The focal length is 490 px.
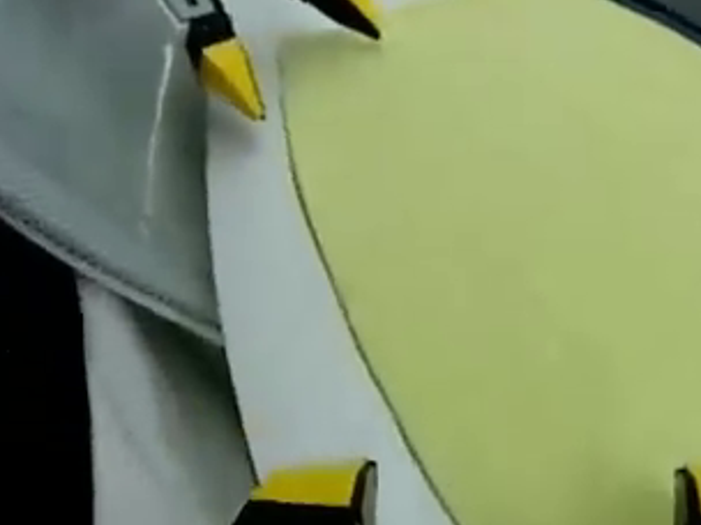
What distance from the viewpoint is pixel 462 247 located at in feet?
0.60

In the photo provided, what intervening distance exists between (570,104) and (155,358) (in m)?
0.23

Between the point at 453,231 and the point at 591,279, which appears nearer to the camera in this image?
the point at 591,279

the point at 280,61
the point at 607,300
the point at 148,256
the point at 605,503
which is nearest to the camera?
the point at 605,503

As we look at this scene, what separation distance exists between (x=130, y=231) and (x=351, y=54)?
0.18 m

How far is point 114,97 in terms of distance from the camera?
252 mm

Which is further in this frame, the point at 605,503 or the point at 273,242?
the point at 273,242

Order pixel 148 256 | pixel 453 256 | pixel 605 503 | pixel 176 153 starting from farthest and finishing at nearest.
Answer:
pixel 176 153, pixel 148 256, pixel 453 256, pixel 605 503

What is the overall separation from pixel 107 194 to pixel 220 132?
0.351 ft

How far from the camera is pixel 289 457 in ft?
0.52

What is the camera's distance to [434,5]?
1.014ft

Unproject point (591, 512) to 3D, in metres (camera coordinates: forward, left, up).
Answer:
(0.114, -0.062, -0.073)

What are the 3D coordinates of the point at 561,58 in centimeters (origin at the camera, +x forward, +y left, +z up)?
(23.4, -11.0, 11.4)

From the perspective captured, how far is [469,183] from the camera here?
201 mm

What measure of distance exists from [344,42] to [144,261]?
199mm

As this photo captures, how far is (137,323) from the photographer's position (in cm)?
21.3

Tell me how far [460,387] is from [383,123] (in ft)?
0.48

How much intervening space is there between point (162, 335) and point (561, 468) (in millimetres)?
180

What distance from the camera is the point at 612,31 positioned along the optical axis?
239mm

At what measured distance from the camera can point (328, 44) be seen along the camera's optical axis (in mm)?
315

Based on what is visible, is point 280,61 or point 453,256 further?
point 280,61

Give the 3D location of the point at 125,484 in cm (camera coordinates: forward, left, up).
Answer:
(17.1, 9.9, -8.7)

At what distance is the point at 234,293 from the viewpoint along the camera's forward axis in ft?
0.69
